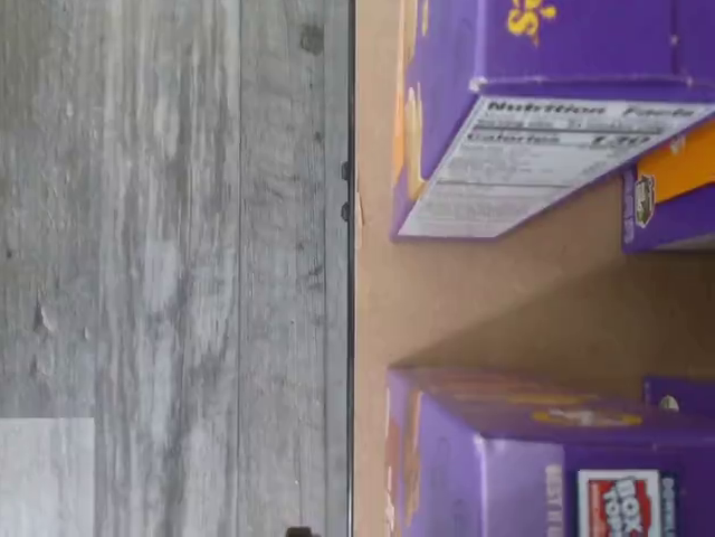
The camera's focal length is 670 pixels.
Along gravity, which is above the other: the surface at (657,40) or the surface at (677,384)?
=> The surface at (657,40)
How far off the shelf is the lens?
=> 30.6cm
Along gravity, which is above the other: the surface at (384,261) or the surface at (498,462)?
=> The surface at (498,462)
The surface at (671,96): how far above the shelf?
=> 19.8cm
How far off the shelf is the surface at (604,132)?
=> 17.8cm
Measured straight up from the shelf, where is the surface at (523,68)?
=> 20.1cm
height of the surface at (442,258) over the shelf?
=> 0.0cm
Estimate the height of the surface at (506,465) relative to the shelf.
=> 20.2cm
